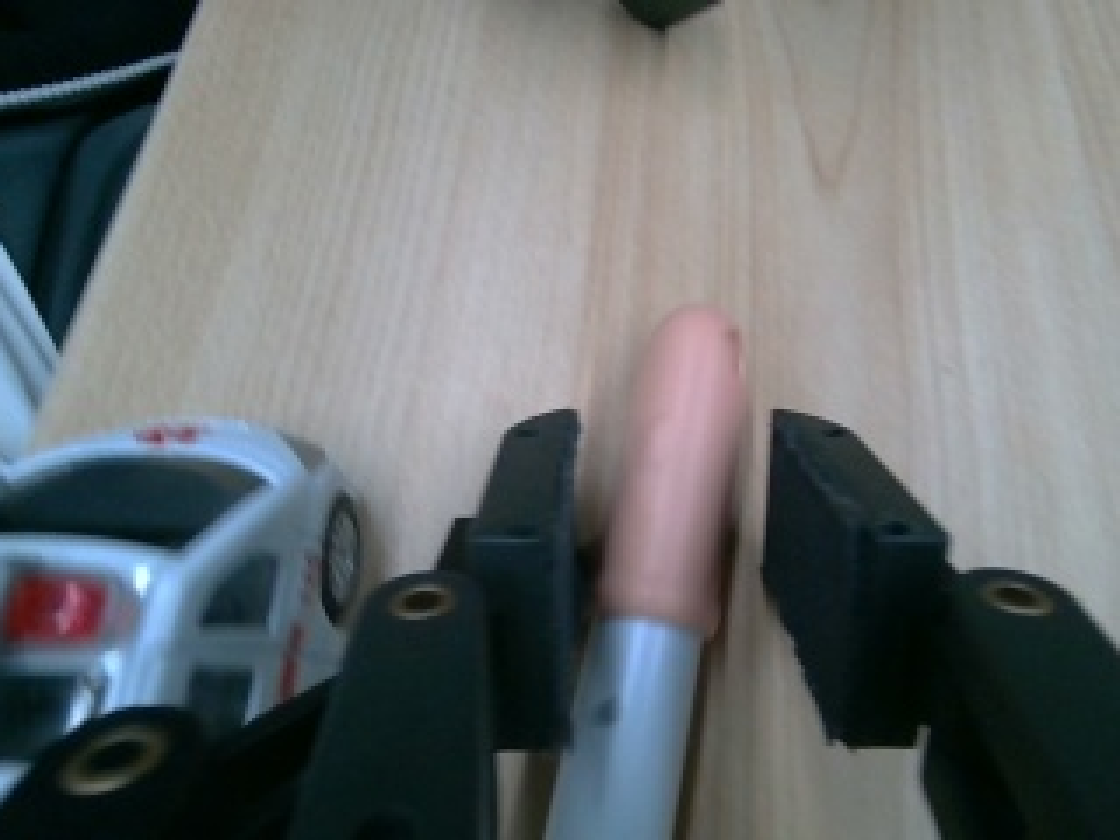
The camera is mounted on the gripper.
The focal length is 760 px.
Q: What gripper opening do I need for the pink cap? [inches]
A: 0.5
